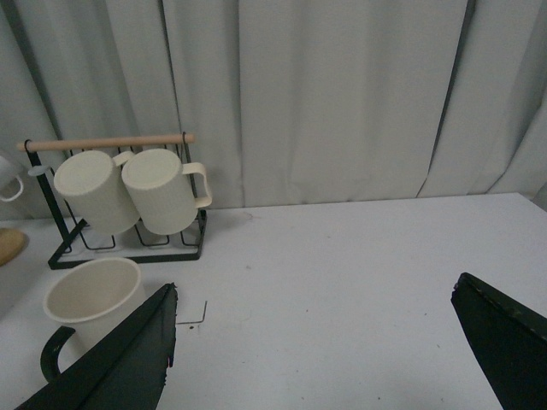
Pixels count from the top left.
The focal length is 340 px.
After going 0.5 meters forward, am I still short of the small white cup at (101, 290)? Return a boolean.
Answer:
False
Say the move that gets the fingers lined up with the small white cup at (101, 290).
Answer:
0.211 meters left, then 0.212 meters down
